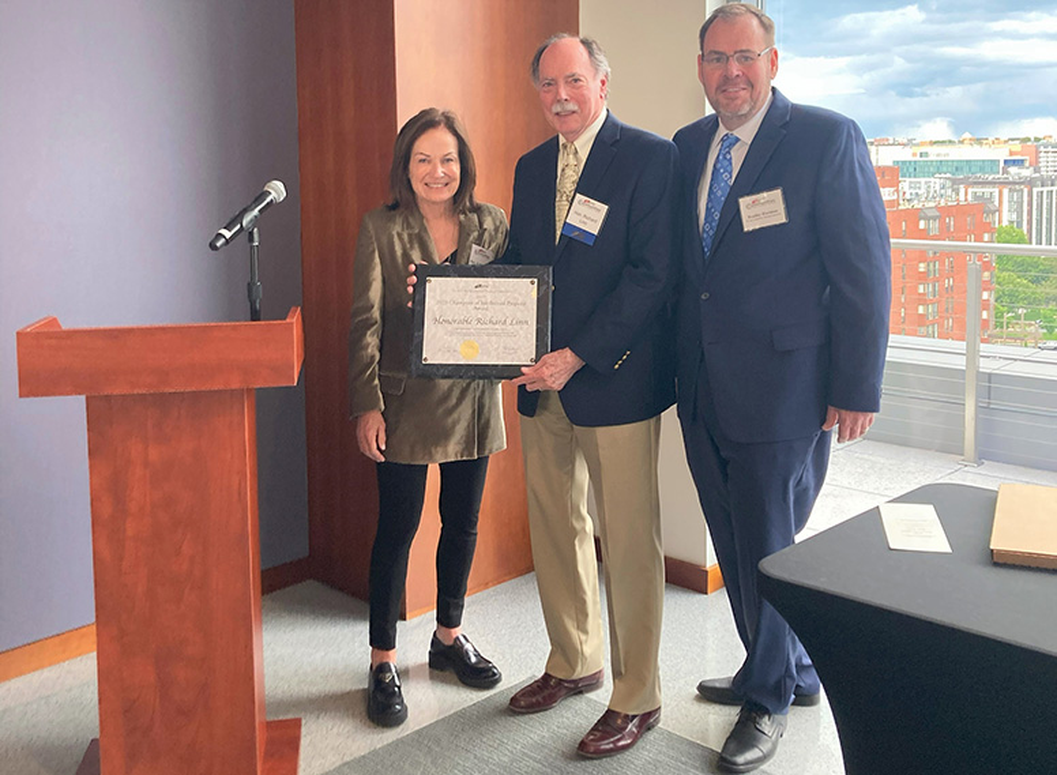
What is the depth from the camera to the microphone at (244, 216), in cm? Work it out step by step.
Edge pixels: (212, 251), (283, 182)
Real size across the line of sight ≈ 22.3 cm
Size in the image = √((283 − 212)² + (251 − 182)²) = 99 px
Focal length ≈ 960 px
Distance from the camera = focal length × real size ÷ size in the image = 960 × 22.3 ÷ 99 = 216.2 cm
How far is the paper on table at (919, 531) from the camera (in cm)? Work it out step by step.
Edge pixels: (878, 507), (951, 552)
Real size across the line of sight ≈ 14.7 cm
Size in the image = √((951 − 878)² + (552 − 507)²) = 86 px
Distance from the camera = focal length × real size ÷ size in the image = 960 × 14.7 ÷ 86 = 164.1 cm
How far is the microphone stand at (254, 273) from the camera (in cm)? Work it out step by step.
Edge pixels: (254, 226), (254, 321)
Real size across the line of sight ≈ 21.5 cm
Size in the image = 321 − 226 = 95 px
Distance from the camera = focal length × real size ÷ size in the image = 960 × 21.5 ÷ 95 = 217.3 cm
